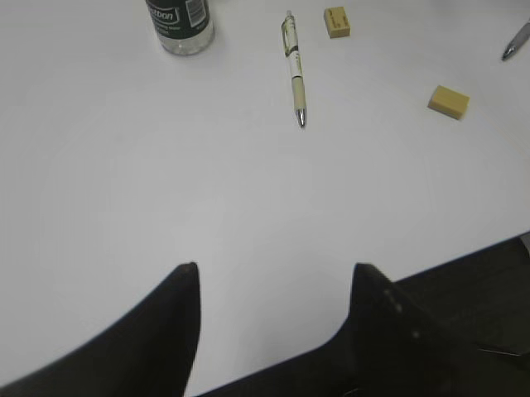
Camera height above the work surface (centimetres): 32.7
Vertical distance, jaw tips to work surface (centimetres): 20.5
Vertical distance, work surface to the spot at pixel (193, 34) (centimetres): 2.6
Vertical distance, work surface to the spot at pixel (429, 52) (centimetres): 0.0
